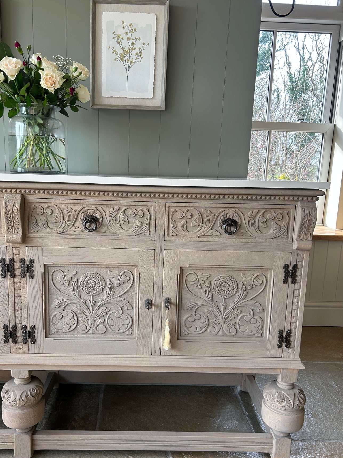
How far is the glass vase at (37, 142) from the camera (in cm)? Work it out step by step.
Edges: (37, 103), (37, 172)
True size ≈ 28.6 cm
Apparent size = 172 − 103 = 69 px
Focal length ≈ 350 px
Depth = focal length × true size / apparent size = 350 × 28.6 / 69 = 145.1 cm
